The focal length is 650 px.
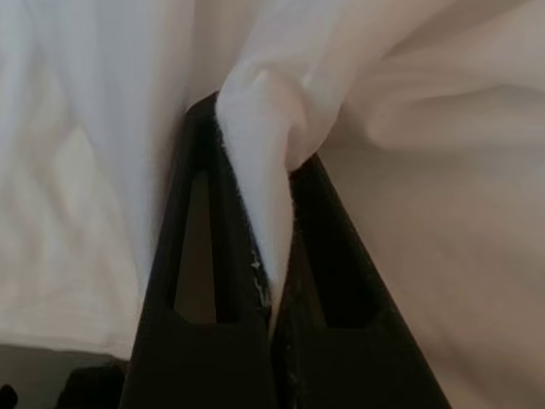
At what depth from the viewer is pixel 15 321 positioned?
0.28m

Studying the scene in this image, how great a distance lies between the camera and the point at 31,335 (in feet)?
0.92

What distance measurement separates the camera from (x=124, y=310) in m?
0.27

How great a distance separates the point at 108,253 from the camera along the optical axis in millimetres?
265

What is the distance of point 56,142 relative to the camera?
0.26 m
